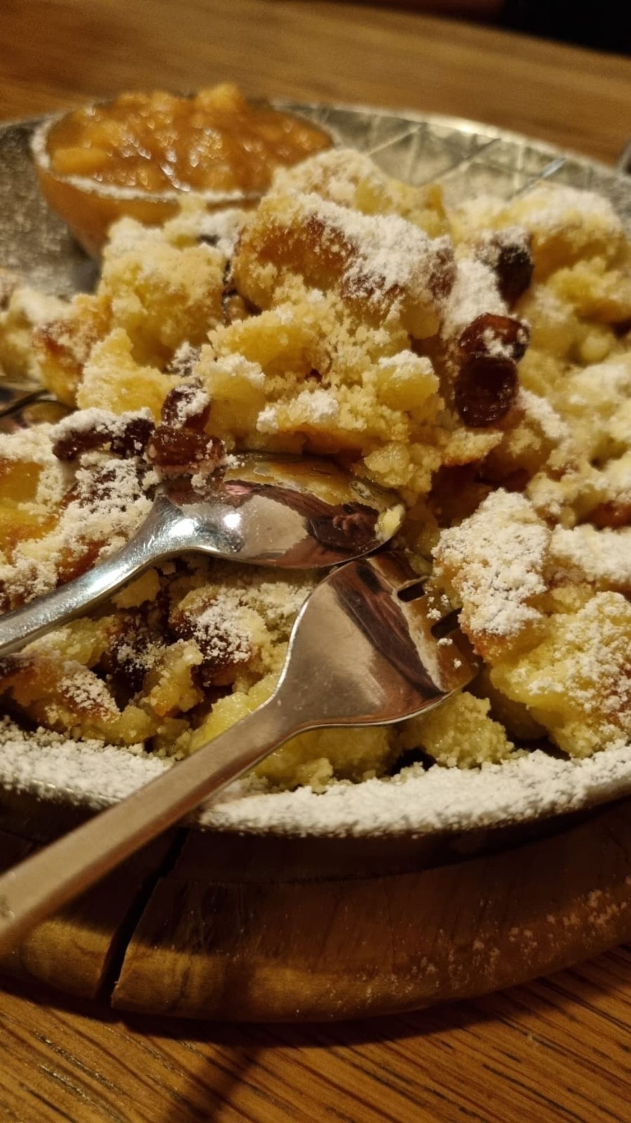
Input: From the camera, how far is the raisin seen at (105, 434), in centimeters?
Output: 22.1
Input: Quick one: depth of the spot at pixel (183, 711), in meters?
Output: 0.212
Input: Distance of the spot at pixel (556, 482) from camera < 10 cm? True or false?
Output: false
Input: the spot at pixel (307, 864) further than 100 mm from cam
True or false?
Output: true
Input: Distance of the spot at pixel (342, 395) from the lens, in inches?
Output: 8.8
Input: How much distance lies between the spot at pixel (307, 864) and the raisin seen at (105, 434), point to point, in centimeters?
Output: 8.8
